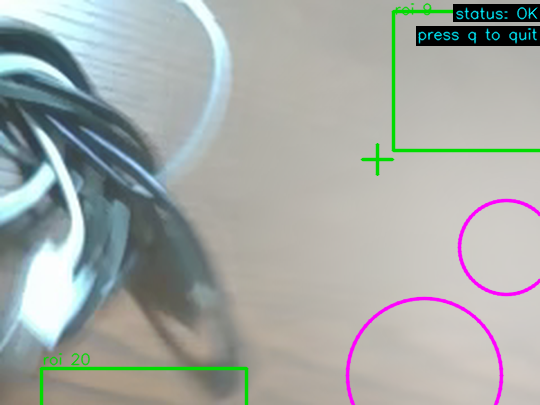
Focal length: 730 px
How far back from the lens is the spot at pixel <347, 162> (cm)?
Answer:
Roughly 30.9 centimeters
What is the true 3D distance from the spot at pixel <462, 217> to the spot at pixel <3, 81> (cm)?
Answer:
Roughly 21.6 centimeters
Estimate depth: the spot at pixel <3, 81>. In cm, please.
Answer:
Roughly 21.0 centimeters
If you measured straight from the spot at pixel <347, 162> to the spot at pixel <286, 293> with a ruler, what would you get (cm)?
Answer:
Roughly 6.3 centimeters
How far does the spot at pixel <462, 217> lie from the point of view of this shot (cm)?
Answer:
Roughly 34.7 centimeters
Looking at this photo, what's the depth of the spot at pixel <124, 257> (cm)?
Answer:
Roughly 23.2 centimeters
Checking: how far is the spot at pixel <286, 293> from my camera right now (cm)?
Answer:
Roughly 27.7 centimeters
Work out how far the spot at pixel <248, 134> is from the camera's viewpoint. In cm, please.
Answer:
Roughly 27.9 centimeters
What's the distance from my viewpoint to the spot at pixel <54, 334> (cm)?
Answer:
Roughly 21.3 centimeters
